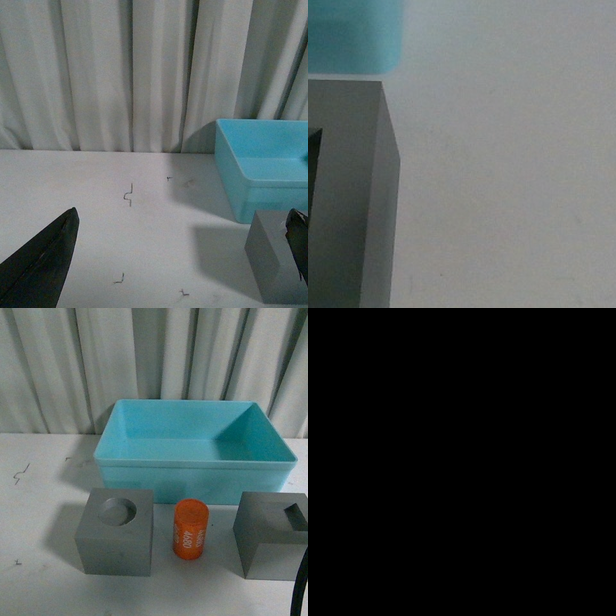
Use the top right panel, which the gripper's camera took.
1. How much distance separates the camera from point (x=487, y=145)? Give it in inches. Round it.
around 10 in
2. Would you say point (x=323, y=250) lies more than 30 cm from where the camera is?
nope
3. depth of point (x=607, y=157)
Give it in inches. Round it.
around 10 in
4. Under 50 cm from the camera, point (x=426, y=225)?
yep
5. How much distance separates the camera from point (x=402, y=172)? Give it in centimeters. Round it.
around 25 cm
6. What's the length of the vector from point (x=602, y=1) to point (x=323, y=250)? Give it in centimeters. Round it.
around 24 cm
